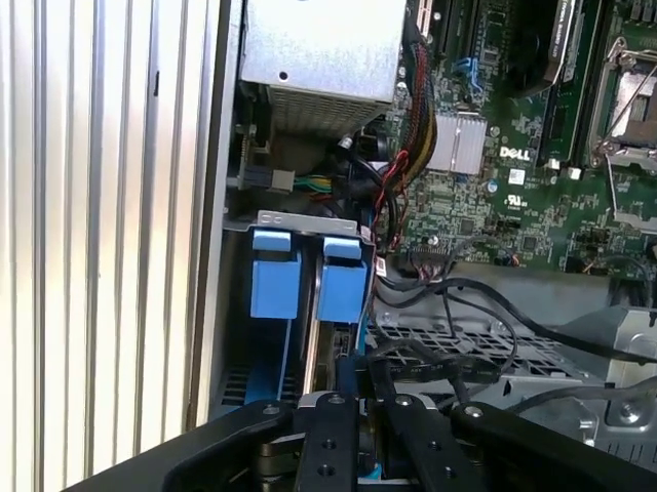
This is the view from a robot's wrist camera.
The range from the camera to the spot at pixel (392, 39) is six inches.
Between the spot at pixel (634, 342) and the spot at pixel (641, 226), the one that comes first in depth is the spot at pixel (634, 342).
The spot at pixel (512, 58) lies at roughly twelve inches from the camera.
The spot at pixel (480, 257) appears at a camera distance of thirteen inches.
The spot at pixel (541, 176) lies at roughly thirteen inches from the camera.
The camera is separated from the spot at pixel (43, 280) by twelve inches.
